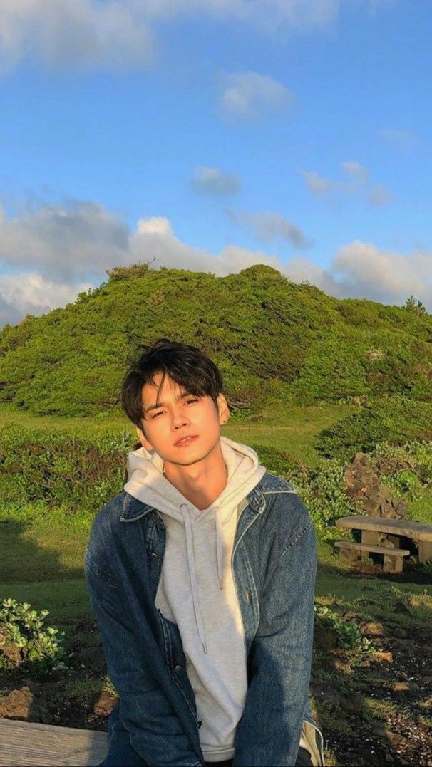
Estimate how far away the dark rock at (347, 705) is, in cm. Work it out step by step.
Opposite edges: (336, 702), (362, 710)
True span ≈ 13.6 cm
Span in pixels = √((362 - 336)² + (710 - 702)²) = 27 px
Focal length ≈ 780 px
Depth = focal length · true span / span in pixels = 780 · 13.6 / 27 = 392.9 cm
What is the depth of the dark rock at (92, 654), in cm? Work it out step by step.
Opposite edges: (77, 656), (104, 656)
True span ≈ 16.4 cm
Span in pixels = 104 - 77 = 27 px
Depth = focal length · true span / span in pixels = 780 · 16.4 / 27 = 473.8 cm
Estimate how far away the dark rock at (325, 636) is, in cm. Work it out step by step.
Opposite edges: (324, 626), (324, 650)
True span ≈ 15.9 cm
Span in pixels = 650 - 626 = 24 px
Depth = focal length · true span / span in pixels = 780 · 15.9 / 24 = 516.8 cm
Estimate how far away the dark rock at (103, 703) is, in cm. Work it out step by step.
Opposite edges: (108, 692), (95, 715)
True span ≈ 13.7 cm
Span in pixels = √((108 - 95)² + (715 - 692)²) = 26 px
Depth = focal length · true span / span in pixels = 780 · 13.7 / 26 = 411.0 cm
